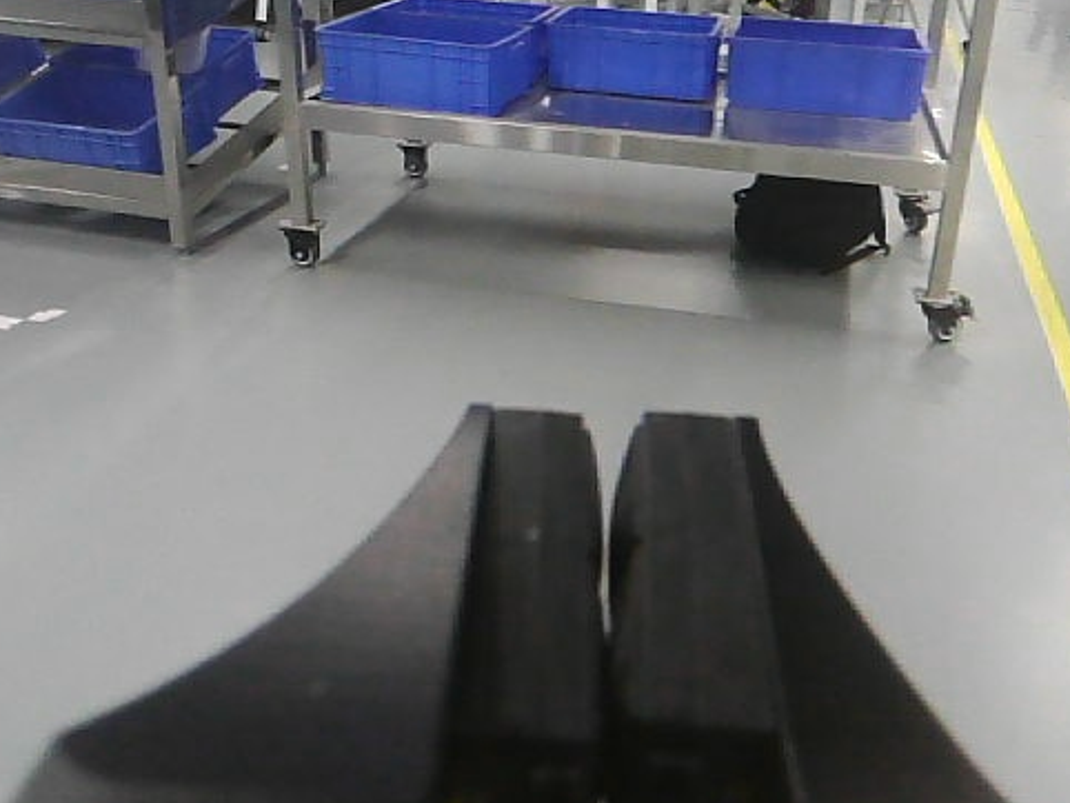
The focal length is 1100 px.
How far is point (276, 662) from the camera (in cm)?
7.2
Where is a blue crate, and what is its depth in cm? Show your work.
Location: (616, 52)
Edges: (549, 47), (715, 59)
Size in pixels = √((715 - 549)² + (59 - 47)²) = 166 px
Real size ≈ 39.3 cm
Distance = focal length · real size / size in pixels = 1100 · 39.3 / 166 = 260.4 cm
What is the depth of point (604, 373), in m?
2.066
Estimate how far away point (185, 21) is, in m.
2.426
